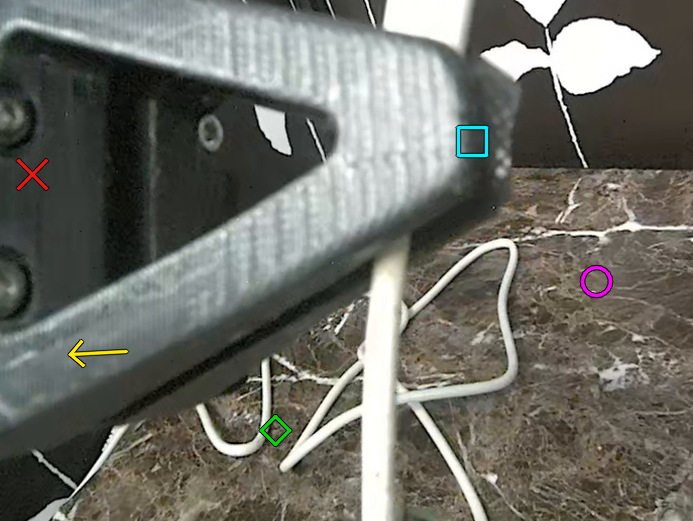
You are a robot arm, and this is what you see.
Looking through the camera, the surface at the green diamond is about 58 cm away.
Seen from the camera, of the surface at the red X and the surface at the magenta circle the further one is the surface at the magenta circle.
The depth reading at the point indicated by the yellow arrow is 8 cm.
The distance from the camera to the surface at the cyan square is 7 cm.
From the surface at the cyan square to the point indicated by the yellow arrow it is 5 cm.
